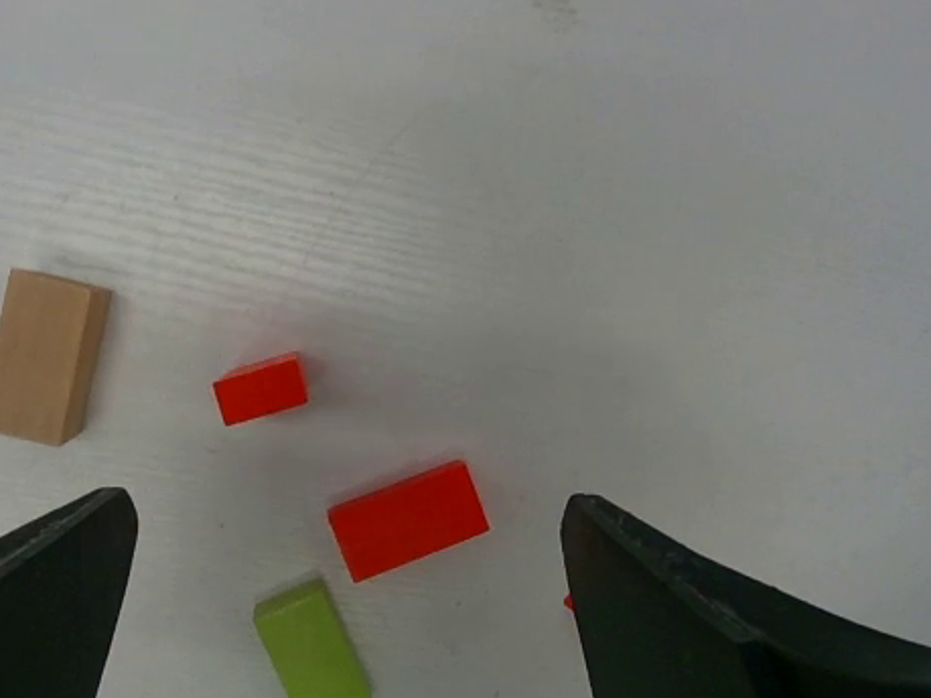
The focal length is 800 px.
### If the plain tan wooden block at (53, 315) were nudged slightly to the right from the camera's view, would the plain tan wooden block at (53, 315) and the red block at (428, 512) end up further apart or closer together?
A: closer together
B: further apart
A

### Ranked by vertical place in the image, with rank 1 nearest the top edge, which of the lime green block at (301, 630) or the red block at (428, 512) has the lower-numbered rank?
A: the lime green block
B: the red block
B

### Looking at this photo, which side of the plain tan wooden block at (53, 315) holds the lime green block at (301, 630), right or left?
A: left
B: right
B

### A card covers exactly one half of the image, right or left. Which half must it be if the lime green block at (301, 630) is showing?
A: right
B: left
A

